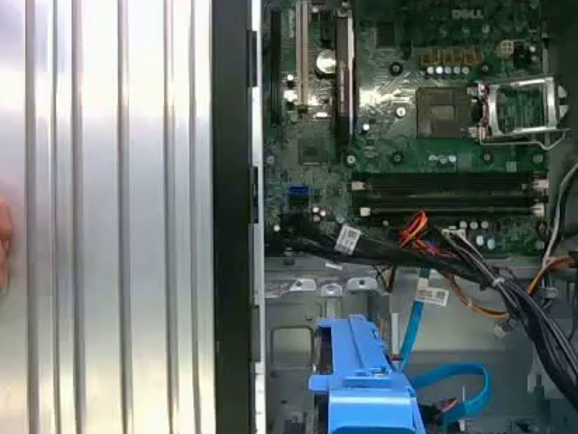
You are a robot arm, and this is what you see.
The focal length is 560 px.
Pick the farther one: point (x=570, y=205) or the disk located at (x=368, y=431).

point (x=570, y=205)

Depth to point (x=225, y=33), please. (Unit: cm) Leave out the unit.

30.9

Tell me if point (x=145, y=23) is beyond 40 centimeters from the camera.

Yes

Tell me the distance from the camera to point (x=24, y=149). (Unit: cm) Leave out the unit.

49.0

